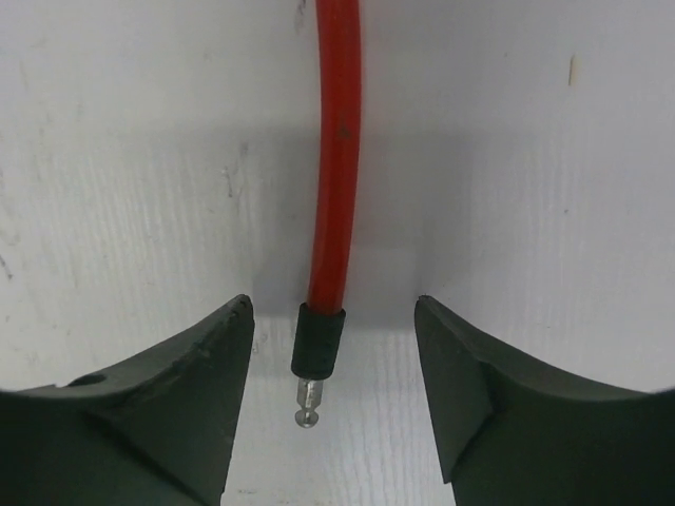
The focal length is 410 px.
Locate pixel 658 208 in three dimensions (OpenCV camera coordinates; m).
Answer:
(0.109, -0.016, 0.138)

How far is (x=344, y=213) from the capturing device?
0.457 feet

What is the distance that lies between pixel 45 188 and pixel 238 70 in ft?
0.285

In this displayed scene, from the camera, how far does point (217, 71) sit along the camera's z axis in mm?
136

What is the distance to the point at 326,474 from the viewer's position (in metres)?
0.183

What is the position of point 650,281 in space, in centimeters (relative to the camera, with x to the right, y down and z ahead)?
(11.2, 0.9, 14.6)

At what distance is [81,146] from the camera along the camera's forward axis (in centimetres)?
14.7

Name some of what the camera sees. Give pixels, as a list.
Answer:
- red cable (338, 148)

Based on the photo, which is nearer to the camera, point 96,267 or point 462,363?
point 462,363

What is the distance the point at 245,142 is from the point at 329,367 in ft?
0.283

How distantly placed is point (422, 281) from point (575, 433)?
101mm

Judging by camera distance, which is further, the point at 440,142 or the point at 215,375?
the point at 440,142

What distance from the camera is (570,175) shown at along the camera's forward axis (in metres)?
0.137

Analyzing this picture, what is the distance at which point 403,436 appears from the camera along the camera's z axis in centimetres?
17.4

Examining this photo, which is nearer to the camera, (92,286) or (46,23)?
(46,23)

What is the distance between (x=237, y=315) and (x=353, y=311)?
0.049 metres

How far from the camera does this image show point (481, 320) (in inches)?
6.12

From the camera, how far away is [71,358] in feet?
0.574
